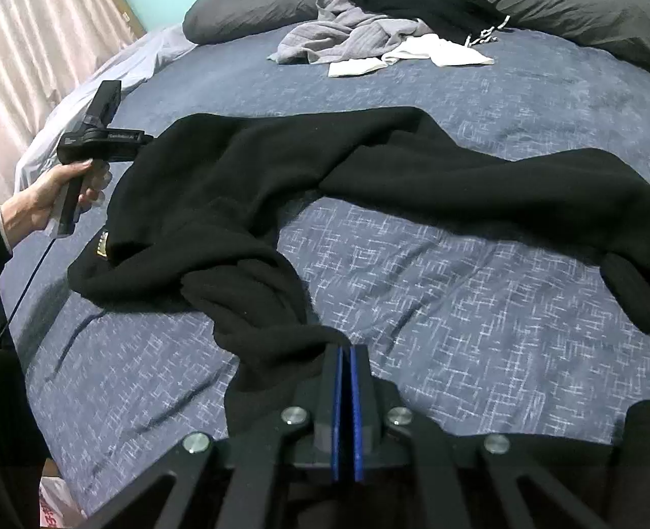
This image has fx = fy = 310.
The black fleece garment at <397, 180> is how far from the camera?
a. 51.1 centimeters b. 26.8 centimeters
b.

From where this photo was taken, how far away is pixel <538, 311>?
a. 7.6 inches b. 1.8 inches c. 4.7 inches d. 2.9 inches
a.

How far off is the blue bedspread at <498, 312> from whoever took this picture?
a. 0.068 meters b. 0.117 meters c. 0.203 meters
c.

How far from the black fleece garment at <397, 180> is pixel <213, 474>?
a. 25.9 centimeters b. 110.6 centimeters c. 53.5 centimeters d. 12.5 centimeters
a.

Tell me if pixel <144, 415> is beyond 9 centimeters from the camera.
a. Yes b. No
a.

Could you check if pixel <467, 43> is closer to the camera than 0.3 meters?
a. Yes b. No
b.

